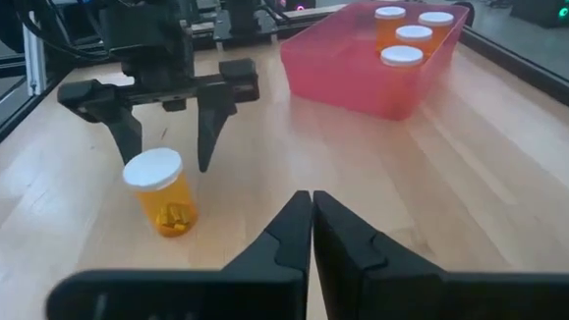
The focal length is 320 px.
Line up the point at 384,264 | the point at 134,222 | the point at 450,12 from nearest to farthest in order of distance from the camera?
1. the point at 384,264
2. the point at 134,222
3. the point at 450,12

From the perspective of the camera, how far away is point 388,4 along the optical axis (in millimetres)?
554

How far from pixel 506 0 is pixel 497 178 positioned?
412.0 cm

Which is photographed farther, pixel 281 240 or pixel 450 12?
pixel 450 12

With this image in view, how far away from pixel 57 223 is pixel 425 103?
435mm

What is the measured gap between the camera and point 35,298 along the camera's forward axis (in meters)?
0.236

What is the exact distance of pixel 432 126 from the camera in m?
0.373

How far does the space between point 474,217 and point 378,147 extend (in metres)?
0.117

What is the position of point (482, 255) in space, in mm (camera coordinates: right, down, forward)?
(147, 71, 237)

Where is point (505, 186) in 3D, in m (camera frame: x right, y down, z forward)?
(0.202, 0.024, 0.290)

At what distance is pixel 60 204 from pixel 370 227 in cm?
34.5

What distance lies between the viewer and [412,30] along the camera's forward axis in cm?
42.1

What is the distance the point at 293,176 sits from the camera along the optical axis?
1.060ft

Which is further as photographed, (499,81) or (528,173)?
(499,81)

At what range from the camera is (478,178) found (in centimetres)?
30.1

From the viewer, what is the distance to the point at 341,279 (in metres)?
0.075

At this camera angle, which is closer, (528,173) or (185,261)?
(185,261)

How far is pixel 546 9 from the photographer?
2.874 metres

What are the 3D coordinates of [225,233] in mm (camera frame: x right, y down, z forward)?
(-51, 63, 273)

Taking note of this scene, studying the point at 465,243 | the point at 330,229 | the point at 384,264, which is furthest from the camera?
the point at 465,243

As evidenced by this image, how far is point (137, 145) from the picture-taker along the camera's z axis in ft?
0.979

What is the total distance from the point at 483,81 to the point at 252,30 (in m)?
0.416

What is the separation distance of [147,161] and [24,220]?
16.2cm
